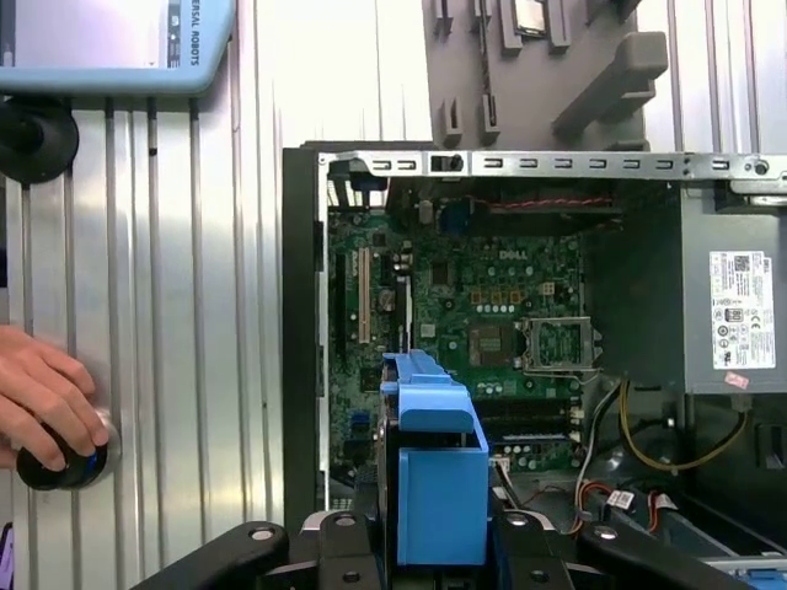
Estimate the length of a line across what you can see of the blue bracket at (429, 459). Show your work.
True span: about 2.0 cm
Endpoints: (399, 462), (487, 454)
Span in the image = sqrt((487 - 399)^2 + (462 - 454)^2) = 88 px
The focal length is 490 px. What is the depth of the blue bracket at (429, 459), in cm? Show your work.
Depth = focal length * true span / span in the image = 490 * 2.0 / 88 = 11.1 cm
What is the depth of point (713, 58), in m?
0.492
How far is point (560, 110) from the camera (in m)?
0.475
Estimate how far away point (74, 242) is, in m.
0.461
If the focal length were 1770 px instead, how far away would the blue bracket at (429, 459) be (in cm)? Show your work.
Depth = focal length * true span / span in the image = 1770 * 2.0 / 88 = 40.2 cm
